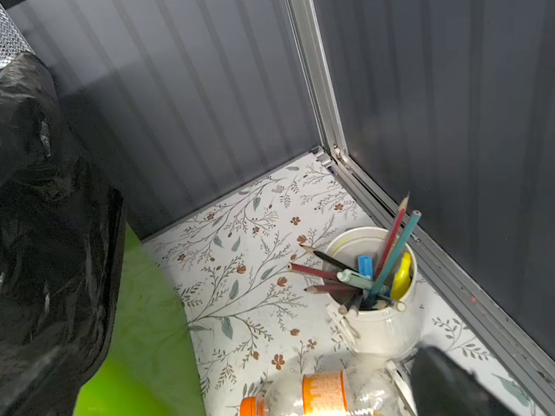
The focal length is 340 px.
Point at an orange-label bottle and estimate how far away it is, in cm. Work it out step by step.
Position in the image: (323, 387)
Edge pixels: (304, 414), (347, 406)
Apparent span = √((347 − 304)² + (414 − 406)²) = 44 px
Real span ≈ 4.0 cm
Depth = focal length × real span / apparent span = 340 × 4.0 / 44 = 30.9 cm
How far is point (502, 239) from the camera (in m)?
0.346
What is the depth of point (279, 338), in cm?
44.4
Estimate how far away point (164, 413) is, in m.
0.322
